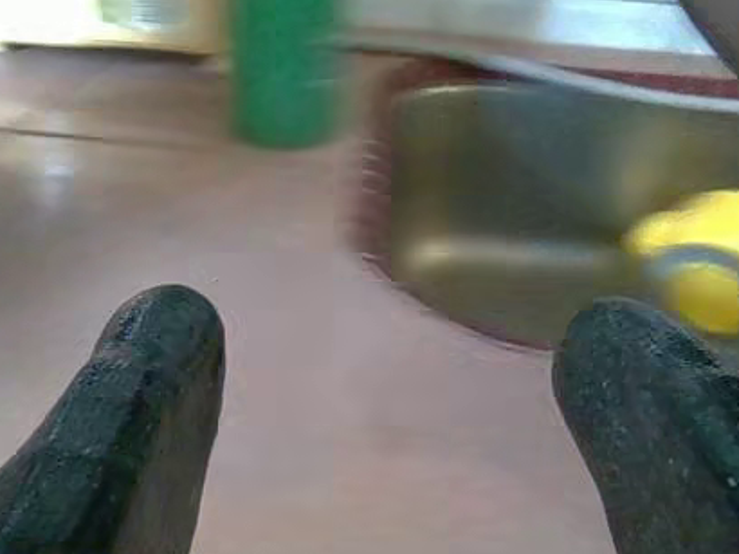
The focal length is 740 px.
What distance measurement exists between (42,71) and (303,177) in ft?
0.689

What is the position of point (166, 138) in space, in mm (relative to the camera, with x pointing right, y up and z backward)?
(-103, 70, -366)

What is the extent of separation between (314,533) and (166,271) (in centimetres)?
12.6

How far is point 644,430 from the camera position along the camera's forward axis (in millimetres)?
81

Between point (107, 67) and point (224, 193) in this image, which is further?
point (107, 67)

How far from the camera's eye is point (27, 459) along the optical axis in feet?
0.211

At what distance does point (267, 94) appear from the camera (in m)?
0.352

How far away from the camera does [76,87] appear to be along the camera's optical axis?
418 millimetres

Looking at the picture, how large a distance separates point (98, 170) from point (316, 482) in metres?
0.209

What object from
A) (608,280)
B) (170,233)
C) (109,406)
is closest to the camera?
(109,406)

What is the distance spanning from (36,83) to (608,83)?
0.368 meters

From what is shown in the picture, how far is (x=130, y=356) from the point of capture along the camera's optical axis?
81 millimetres

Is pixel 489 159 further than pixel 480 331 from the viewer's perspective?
Yes

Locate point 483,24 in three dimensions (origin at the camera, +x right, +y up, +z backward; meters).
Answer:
(0.088, 0.196, -0.572)

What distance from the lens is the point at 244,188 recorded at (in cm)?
32.7

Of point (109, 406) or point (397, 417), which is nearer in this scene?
point (109, 406)

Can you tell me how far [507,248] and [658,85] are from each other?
0.507 ft

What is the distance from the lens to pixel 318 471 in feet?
0.628

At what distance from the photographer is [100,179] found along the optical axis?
32.4cm

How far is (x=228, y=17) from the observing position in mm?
344

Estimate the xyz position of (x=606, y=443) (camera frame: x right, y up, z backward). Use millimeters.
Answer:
(29, -21, -92)

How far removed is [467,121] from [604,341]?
440mm

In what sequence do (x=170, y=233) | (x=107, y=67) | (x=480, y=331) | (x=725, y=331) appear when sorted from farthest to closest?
(x=725, y=331) > (x=107, y=67) > (x=170, y=233) > (x=480, y=331)
